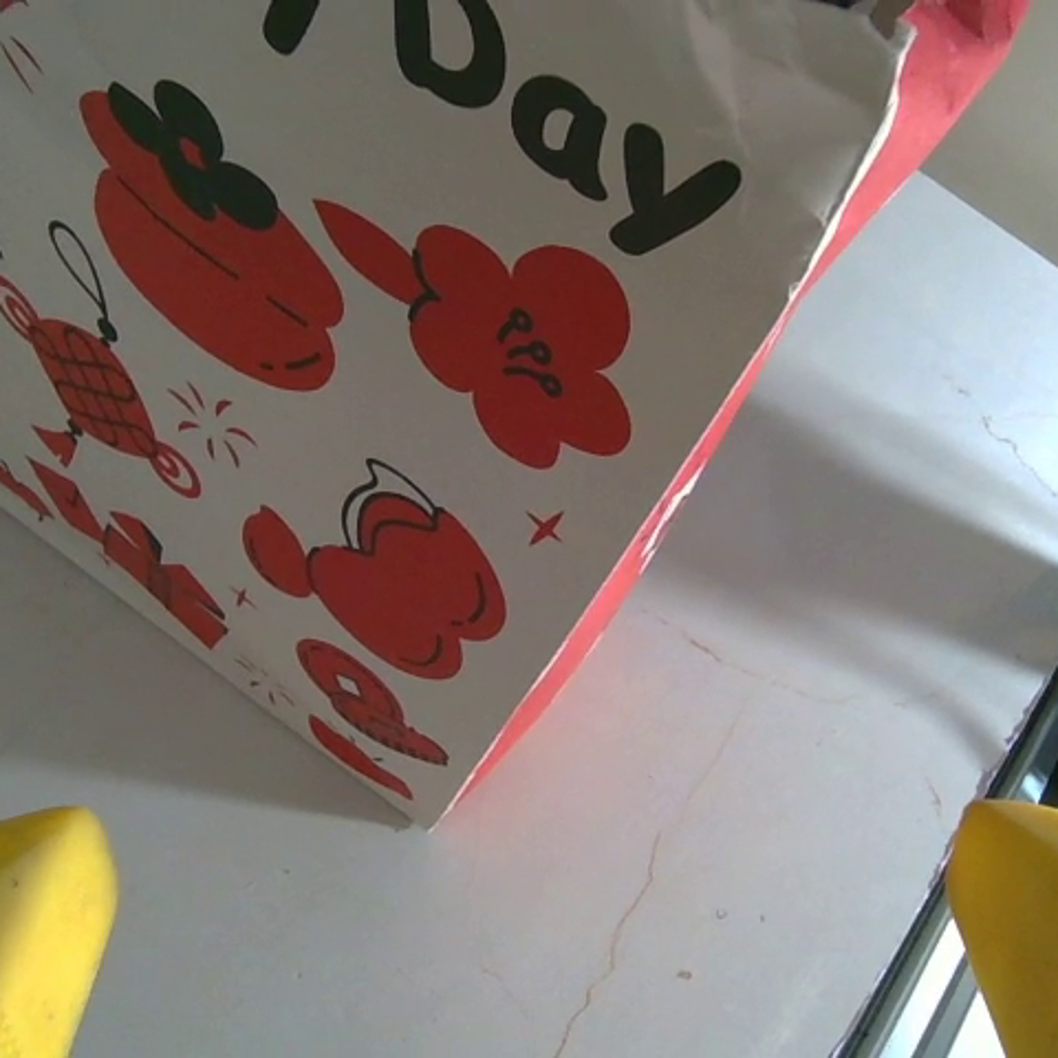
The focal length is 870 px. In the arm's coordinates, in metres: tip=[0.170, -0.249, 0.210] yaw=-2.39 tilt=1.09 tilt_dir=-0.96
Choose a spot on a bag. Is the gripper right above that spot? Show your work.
Bag: pixel (353, 325)
Where the gripper would land: (363, 1034)
Error right in the image ~ -0.027 m
Error up in the image ~ 0.081 m
Image right, in the arm's axes = (cos(yaw), sin(yaw)) = (cos(-2.39), sin(-2.39)) = (-0.731, -0.683)
Image up, in the arm's axes = (-sin(yaw), cos(yaw)) = (0.683, -0.731)
Move = error right * image right + error up * image up = -0.027 * (-0.731, -0.683) + 0.081 * (0.683, -0.731) = (0.075, -0.041) m
Goal = tip + move = (0.170, -0.249) + (0.075, -0.041) = (0.245, -0.290) m
Distance to move = sqrt(0.075**2 + (-0.041)**2) = 0.085 m
Lined up (within 0.02 m)? 0.085 >= 0.02, so no
